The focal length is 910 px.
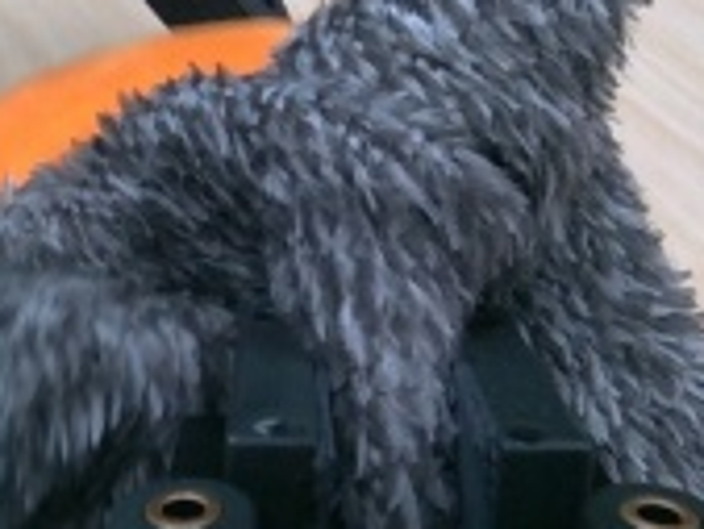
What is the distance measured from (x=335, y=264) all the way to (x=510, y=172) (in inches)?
0.79

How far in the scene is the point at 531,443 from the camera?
7.2 centimetres

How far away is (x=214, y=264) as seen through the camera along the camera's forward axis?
0.090 m

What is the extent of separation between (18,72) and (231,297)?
9.46 inches

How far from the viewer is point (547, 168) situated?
9.2cm

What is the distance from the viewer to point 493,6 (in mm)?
91

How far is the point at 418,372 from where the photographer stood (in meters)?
0.083

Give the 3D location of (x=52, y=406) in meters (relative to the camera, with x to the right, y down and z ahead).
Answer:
(-0.028, 0.013, 0.081)

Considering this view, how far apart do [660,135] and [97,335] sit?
0.238 m

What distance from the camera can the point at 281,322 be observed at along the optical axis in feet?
0.288

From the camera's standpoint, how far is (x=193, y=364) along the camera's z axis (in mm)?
86

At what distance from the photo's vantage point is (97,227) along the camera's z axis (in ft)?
0.294

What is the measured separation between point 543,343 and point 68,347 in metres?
0.048

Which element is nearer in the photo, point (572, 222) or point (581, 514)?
point (581, 514)

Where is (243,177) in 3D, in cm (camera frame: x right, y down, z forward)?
(-1.1, -0.8, 8.7)

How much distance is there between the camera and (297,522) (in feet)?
0.233

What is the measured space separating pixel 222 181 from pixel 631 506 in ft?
0.152

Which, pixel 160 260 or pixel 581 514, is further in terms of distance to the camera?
pixel 160 260

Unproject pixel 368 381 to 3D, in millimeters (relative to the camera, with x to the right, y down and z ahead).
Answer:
(1, 11, 81)
